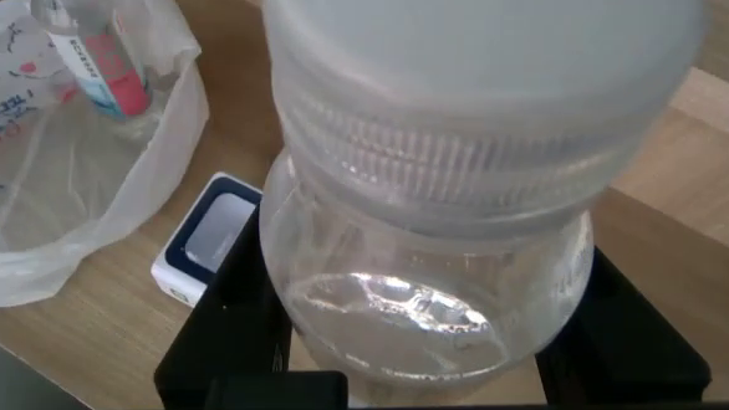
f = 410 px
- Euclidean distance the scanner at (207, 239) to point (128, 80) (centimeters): 17
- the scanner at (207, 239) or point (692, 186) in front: scanner at (207, 239)
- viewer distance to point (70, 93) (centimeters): 45
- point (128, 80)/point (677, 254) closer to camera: point (128, 80)
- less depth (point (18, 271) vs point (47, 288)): point (18, 271)
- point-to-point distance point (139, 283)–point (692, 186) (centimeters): 58
